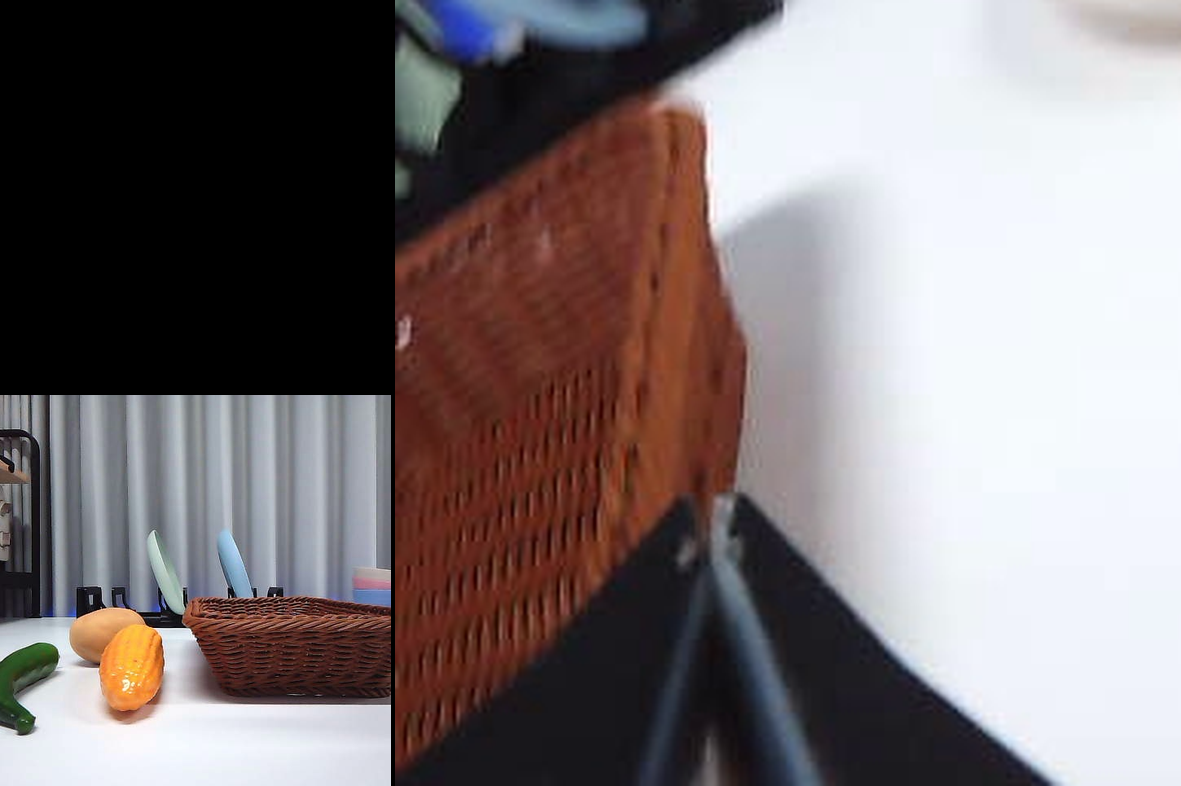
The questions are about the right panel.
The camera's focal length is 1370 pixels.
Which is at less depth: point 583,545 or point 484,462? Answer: Point 583,545.
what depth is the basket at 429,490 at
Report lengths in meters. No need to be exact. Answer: 0.45 meters.
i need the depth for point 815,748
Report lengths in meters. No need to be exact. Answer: 0.09 meters.
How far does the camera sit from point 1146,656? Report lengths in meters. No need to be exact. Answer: 0.26 meters.
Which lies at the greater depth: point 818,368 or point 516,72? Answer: Point 516,72.
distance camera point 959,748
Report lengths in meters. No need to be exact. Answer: 0.09 meters.
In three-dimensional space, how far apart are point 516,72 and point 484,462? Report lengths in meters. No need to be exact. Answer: 0.33 meters.
